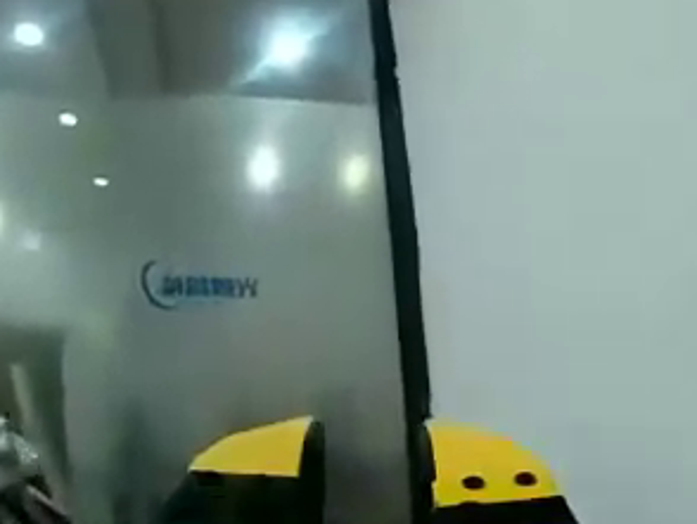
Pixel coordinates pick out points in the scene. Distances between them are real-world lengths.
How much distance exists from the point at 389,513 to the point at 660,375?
0.746 metres

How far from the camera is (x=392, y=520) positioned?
100.2 cm

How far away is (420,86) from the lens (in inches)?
41.51

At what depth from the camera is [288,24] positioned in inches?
47.13

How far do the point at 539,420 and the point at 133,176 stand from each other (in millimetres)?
918

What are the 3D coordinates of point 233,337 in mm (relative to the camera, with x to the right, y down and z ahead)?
(-235, 159, 1008)

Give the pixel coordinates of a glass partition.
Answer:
(72,243)

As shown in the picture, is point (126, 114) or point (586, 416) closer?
point (586, 416)

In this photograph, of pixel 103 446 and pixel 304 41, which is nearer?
pixel 103 446

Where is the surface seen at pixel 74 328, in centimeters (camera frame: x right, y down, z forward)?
(-56.5, 15.3, 92.8)

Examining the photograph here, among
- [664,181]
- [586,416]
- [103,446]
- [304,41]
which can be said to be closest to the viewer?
[664,181]

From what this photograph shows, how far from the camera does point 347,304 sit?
3.551 ft

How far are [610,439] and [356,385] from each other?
0.612 metres

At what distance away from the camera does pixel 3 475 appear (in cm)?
37.1

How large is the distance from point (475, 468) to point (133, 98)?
117.2 cm

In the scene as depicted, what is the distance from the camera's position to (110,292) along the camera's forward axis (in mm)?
962

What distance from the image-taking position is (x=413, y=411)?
1.048 m

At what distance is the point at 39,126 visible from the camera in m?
0.980
